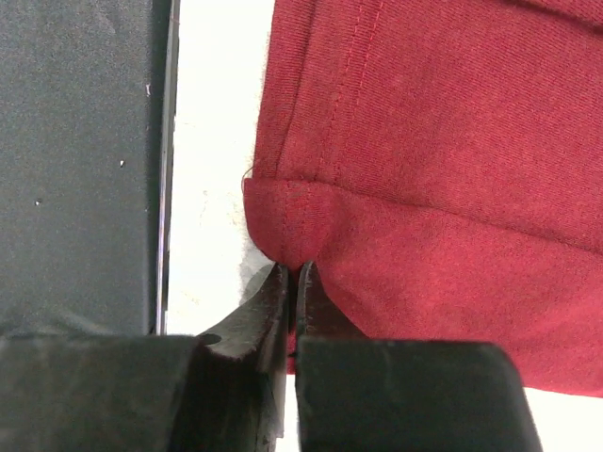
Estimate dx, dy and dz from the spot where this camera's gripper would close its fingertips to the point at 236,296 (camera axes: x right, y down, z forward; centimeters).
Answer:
(-2.6, 1.2, 0.8)

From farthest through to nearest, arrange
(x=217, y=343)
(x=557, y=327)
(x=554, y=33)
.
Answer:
(x=557, y=327), (x=554, y=33), (x=217, y=343)

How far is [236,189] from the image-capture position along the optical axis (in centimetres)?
13.2

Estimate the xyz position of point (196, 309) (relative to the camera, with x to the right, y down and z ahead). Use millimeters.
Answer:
(-49, 37, 160)

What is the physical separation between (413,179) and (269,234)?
5.4cm

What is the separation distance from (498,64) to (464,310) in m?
0.09

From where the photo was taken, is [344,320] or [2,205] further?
[2,205]

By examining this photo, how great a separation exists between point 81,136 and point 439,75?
115 mm

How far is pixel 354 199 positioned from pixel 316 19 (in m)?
0.06

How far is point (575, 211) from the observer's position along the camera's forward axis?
13.7 centimetres

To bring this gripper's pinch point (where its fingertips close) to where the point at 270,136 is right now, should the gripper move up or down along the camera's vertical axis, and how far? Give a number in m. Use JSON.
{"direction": "up", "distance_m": 0.047}

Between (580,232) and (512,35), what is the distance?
0.08 metres

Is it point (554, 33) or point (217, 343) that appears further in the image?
point (554, 33)

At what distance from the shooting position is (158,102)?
0.12 meters

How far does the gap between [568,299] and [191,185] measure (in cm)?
15.2

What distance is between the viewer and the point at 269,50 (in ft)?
0.36

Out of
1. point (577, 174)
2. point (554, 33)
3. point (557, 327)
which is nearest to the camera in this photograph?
point (554, 33)

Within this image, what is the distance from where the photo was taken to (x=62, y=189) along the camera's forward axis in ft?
0.42

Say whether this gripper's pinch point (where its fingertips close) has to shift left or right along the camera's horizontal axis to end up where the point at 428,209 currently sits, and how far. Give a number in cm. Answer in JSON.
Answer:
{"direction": "right", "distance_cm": 4.8}

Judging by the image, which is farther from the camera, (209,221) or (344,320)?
(209,221)

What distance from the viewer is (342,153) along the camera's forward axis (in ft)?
0.41

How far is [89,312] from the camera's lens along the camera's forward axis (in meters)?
0.16

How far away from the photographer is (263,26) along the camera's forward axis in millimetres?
106

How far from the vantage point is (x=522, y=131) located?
0.402ft

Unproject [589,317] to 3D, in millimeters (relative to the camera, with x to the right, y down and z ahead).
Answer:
(117, 39, 153)

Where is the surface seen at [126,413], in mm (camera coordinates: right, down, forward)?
(-15, 15, 30)

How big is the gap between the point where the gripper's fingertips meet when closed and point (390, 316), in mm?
44
